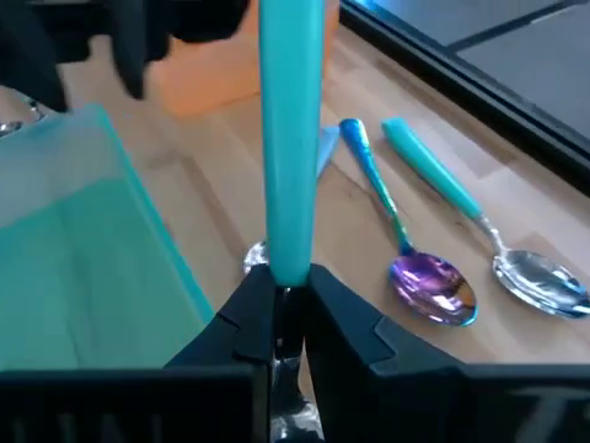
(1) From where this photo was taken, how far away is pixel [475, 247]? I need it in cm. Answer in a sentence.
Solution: The z-distance from the camera to pixel [475, 247] is 27.9 centimeters.
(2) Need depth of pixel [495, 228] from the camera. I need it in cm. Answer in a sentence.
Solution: In camera coordinates, pixel [495, 228] has a depth of 28.8 centimeters.
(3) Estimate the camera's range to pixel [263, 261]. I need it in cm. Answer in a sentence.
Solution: Pixel [263, 261] sits 26.9 centimeters from the camera.
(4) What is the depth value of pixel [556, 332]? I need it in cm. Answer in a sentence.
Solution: Pixel [556, 332] sits 24.3 centimeters from the camera.
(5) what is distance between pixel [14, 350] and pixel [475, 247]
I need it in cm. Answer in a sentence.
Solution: The real-world distance between pixel [14, 350] and pixel [475, 247] is approximately 31.2 centimeters.
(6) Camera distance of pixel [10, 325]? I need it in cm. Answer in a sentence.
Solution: The distance between the lens and pixel [10, 325] is 25.4 centimeters.
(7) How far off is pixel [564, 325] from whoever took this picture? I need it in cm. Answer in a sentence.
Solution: The photo places pixel [564, 325] at a depth of 24.6 centimeters.
